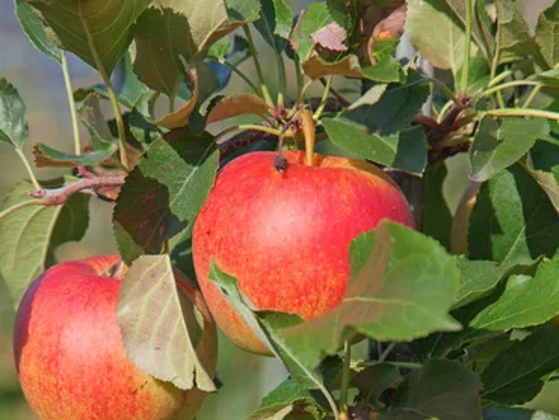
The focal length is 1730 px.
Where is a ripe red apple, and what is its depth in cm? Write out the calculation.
Pixel: (287, 233)
Opposite edges: (203, 290), (381, 171)
Span in pixels = √((381 − 203)² + (290 − 171)²) = 214 px
Real span ≈ 7.9 cm
Depth = focal length × real span ÷ span in pixels = 1730 × 7.9 ÷ 214 = 63.9 cm
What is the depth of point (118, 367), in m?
0.71
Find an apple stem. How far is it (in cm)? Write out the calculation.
Pixel: (308, 135)
Opposite edges: (305, 111), (310, 165)
Span in pixels = √((310 − 305)² + (165 − 111)²) = 54 px
Real span ≈ 2.1 cm
Depth = focal length × real span ÷ span in pixels = 1730 × 2.1 ÷ 54 = 67.3 cm
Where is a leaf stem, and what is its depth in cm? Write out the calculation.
Pixel: (71, 105)
Opposite edges: (62, 53), (79, 156)
Span in pixels = √((79 − 62)² + (156 − 53)²) = 104 px
Real span ≈ 4.3 cm
Depth = focal length × real span ÷ span in pixels = 1730 × 4.3 ÷ 104 = 71.5 cm
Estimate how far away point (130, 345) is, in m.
0.68
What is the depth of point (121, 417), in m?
0.72
